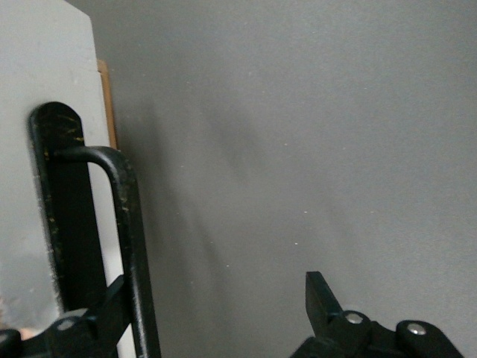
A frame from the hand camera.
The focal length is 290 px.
The drawer at (45, 89) — how much sideways and how much up or down to line up (metres)? No need to be exact. Answer in JSON. Positive means right and up. Answer: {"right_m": -0.09, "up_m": 0.11}
